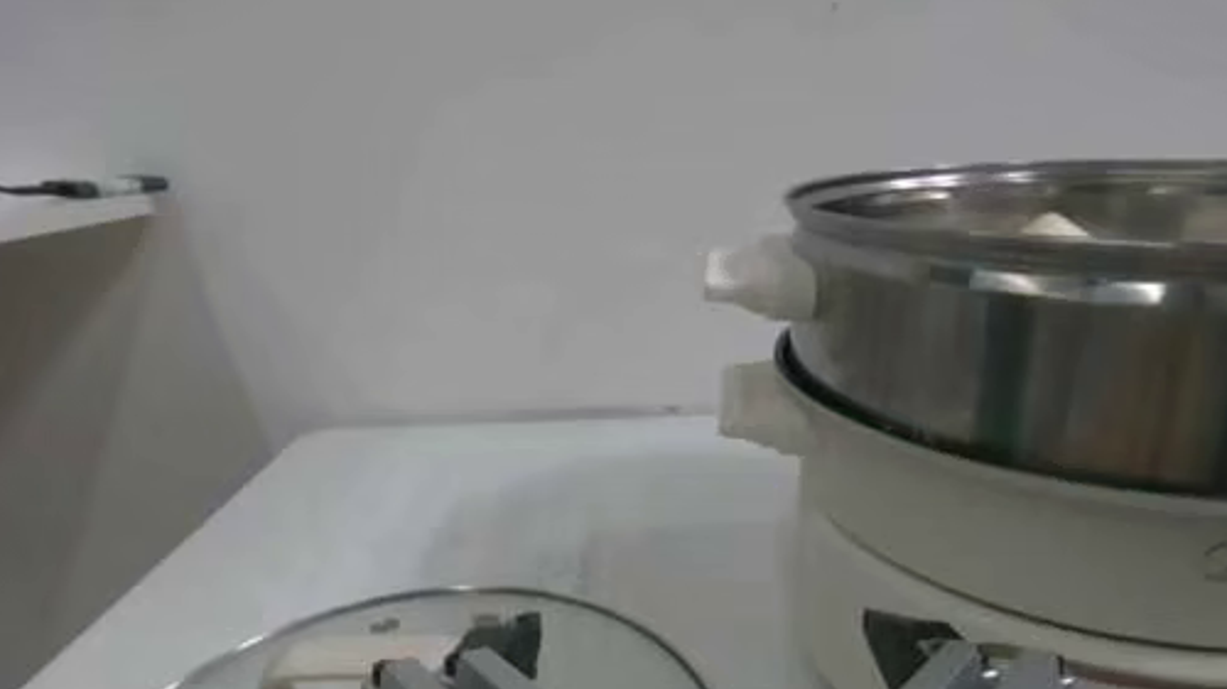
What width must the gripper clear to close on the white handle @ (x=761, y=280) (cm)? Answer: 4.7 cm
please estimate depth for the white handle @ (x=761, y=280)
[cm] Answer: 32.7 cm
